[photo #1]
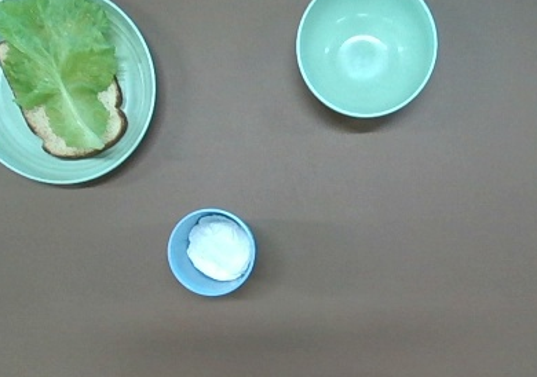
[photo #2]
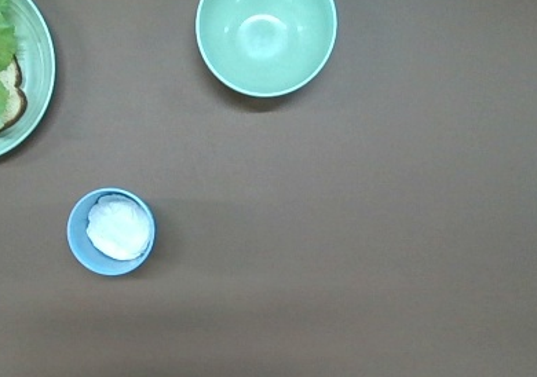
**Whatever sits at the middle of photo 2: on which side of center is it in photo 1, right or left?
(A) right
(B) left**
A

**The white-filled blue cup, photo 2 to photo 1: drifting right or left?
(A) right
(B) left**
A

